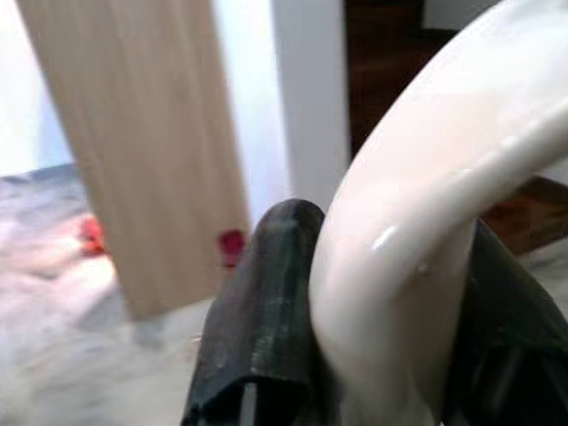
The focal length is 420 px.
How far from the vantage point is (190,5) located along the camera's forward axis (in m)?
1.070

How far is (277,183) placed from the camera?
0.973 meters

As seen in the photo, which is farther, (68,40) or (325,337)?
(68,40)

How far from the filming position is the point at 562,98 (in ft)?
0.170

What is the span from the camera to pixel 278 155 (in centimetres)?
91.8

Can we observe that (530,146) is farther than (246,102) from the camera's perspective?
No

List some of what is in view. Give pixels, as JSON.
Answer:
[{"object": "dustpan handle", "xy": [435, 208]}]

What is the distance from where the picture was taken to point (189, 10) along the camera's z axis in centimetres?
107.4

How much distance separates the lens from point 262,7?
0.814 meters

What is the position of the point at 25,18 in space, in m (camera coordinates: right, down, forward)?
(-0.578, -0.435, 0.956)

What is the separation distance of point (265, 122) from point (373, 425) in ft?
2.997

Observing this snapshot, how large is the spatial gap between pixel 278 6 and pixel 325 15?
0.318ft

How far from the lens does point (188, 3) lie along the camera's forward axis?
1.065 meters

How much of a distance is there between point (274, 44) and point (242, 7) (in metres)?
0.154

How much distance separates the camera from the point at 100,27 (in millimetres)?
1018

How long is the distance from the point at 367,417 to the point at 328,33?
0.857 meters

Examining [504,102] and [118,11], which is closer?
[504,102]

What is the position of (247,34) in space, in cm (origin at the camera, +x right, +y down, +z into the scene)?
(-7.7, -38.6, 90.1)
